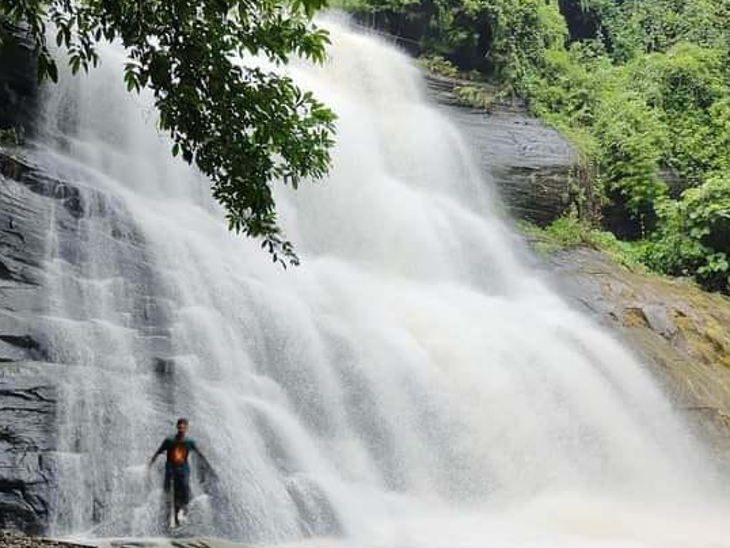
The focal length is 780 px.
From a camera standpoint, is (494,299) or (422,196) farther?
(422,196)

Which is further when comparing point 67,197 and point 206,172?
point 67,197

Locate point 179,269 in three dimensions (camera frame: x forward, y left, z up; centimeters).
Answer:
(1089, 259, 7)

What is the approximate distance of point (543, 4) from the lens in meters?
25.3

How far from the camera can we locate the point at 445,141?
19.4 meters

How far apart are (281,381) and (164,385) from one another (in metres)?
1.69

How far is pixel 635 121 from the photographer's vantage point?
21333 mm

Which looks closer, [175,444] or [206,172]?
[206,172]

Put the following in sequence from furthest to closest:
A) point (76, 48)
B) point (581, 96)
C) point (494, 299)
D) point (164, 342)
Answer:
point (581, 96) → point (494, 299) → point (164, 342) → point (76, 48)

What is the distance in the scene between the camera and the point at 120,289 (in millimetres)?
9960

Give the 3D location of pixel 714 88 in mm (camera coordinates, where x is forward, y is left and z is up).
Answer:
(23322, -10309, 5464)

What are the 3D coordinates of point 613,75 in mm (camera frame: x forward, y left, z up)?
(25385, -8011, 6397)

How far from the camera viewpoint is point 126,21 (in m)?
4.54

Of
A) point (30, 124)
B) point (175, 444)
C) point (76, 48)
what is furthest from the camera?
point (30, 124)

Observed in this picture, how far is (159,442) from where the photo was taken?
811 cm

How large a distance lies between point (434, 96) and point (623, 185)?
17.8 feet

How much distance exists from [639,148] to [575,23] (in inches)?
431

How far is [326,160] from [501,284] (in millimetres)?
10966

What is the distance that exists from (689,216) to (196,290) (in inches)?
487

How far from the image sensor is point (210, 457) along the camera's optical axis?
811 cm

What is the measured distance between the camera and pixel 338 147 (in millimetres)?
17899

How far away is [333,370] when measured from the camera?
10.6 m

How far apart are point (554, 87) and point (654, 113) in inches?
113
